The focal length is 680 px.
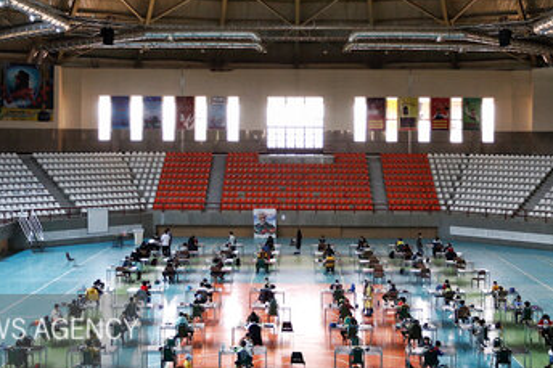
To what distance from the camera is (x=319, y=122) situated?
52.0 meters

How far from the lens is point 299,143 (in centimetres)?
5219

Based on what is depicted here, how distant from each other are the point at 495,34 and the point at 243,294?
24.6 m

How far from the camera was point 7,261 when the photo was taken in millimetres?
35479

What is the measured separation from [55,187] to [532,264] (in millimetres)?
29983

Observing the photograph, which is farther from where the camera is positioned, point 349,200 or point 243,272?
point 349,200

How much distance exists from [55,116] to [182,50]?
1039cm

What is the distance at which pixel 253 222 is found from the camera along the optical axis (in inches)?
1751

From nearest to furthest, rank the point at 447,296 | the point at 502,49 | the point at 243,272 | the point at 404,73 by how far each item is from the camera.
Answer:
the point at 447,296 < the point at 243,272 < the point at 502,49 < the point at 404,73

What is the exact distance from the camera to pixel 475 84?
5089 cm

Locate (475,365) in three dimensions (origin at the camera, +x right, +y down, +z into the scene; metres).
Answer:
(5.58, 5.09, 19.25)

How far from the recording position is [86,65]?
5149cm

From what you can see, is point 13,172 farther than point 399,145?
No

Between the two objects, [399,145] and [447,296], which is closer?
[447,296]

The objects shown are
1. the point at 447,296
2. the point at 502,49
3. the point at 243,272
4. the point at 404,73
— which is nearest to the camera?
the point at 447,296

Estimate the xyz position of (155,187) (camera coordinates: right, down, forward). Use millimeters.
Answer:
(-8570, 196, 48178)

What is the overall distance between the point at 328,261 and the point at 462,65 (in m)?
27.1

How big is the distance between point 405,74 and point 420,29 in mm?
13665

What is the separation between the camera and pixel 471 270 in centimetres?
3050

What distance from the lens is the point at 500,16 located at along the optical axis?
43.3 m

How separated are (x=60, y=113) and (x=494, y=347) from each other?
129 ft

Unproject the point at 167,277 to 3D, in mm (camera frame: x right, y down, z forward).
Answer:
(-4570, 3912, 28973)

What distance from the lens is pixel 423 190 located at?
156 feet
